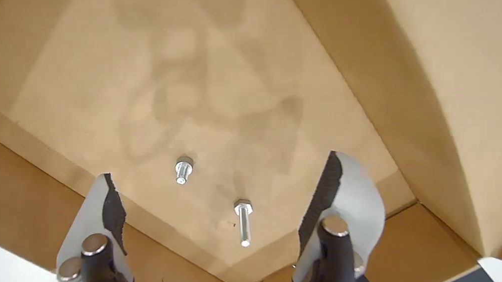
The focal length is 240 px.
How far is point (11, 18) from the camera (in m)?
0.12
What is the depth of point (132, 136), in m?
0.17
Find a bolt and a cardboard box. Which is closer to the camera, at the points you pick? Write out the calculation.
Bolt: at (243, 208), depth ≈ 19.3 cm
Cardboard box: at (252, 45), depth ≈ 13.5 cm
Comparison: 13.5 < 19.3
Answer: cardboard box
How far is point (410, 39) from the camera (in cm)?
7.4
